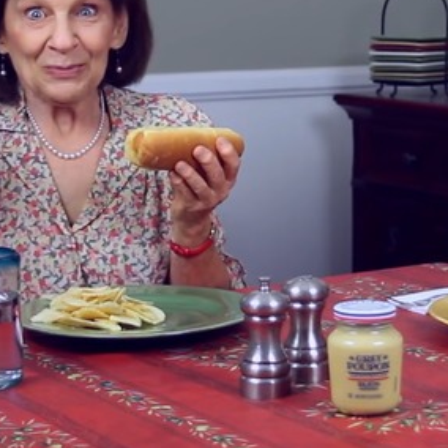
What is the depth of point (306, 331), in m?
1.467
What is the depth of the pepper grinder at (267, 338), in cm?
139.8
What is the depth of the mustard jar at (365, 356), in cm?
131.7
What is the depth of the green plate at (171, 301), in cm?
170.9
